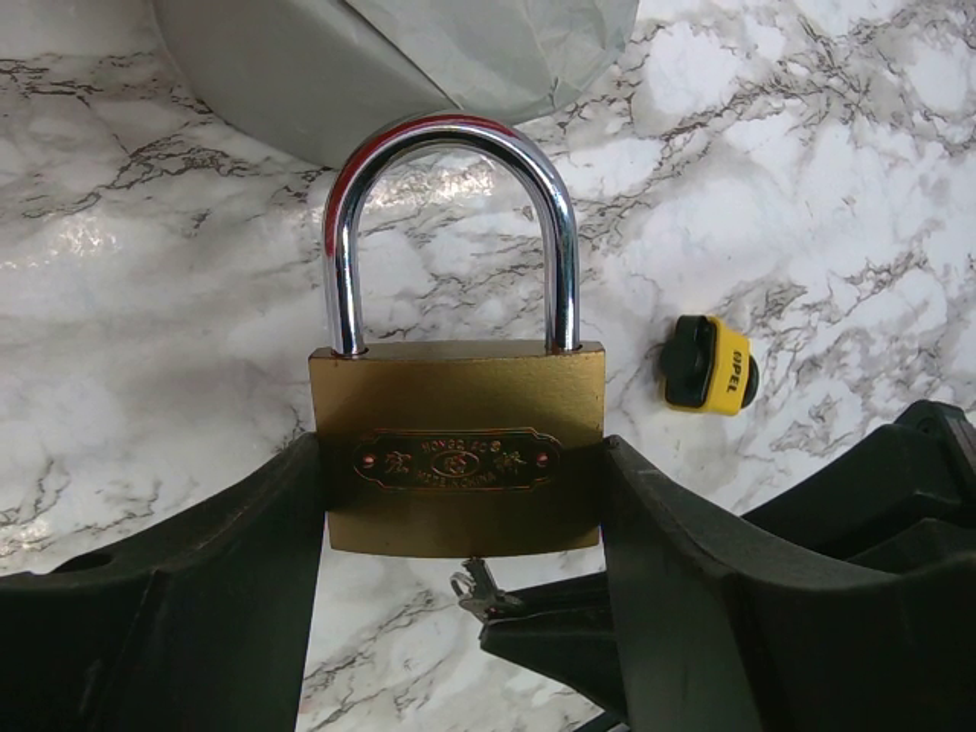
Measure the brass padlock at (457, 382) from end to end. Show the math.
Physical size: about 9.9 cm
Edge pixels: (457, 113), (457, 555)
Size in the image = 555 - 113 = 442 px
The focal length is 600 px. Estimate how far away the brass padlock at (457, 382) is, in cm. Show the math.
Depth = focal length * physical size / size in the image = 600 * 9.9 / 442 = 13.4 cm
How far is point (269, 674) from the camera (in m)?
0.10
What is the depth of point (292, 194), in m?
0.22
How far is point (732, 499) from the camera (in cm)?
36.3
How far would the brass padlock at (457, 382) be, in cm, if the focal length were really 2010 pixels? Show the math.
Depth = focal length * physical size / size in the image = 2010 * 9.9 / 442 = 45.0 cm
